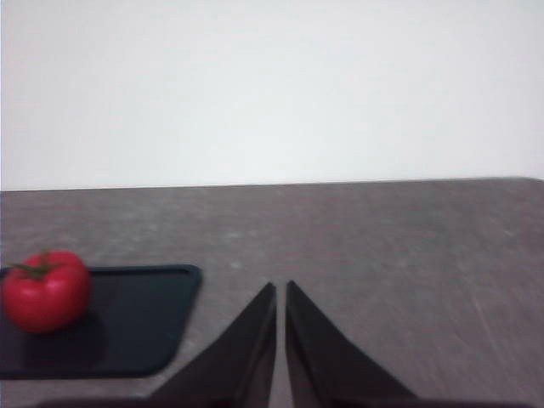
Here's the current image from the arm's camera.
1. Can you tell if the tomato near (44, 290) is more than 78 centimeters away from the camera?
No.
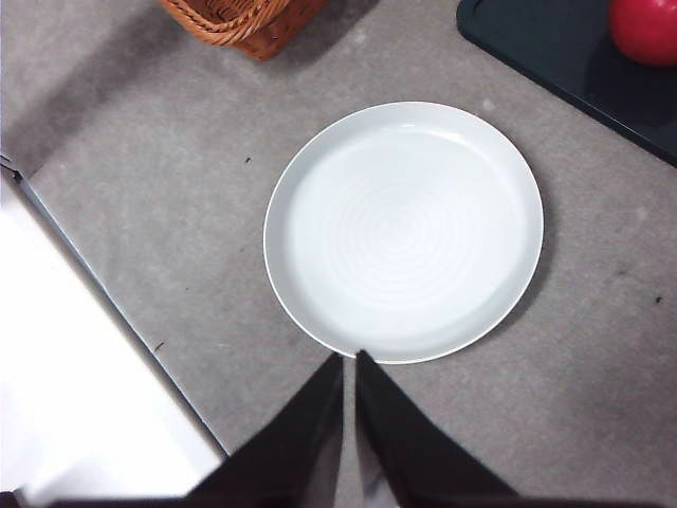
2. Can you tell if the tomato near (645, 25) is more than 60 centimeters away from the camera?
No.
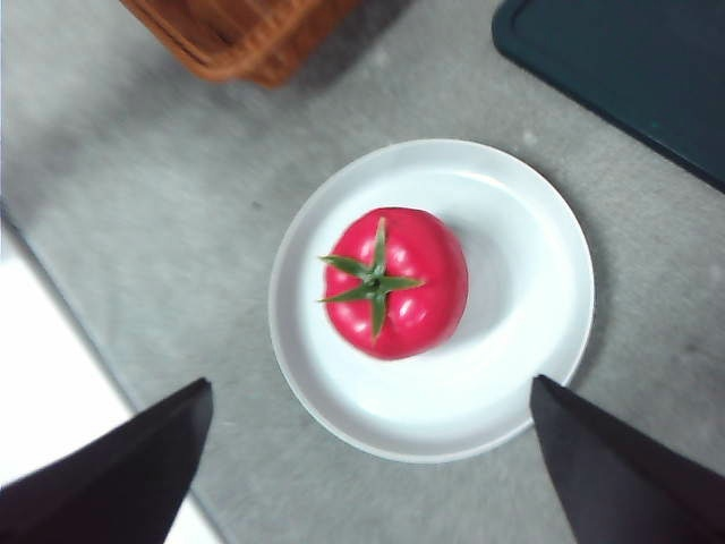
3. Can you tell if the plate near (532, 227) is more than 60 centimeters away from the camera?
No.
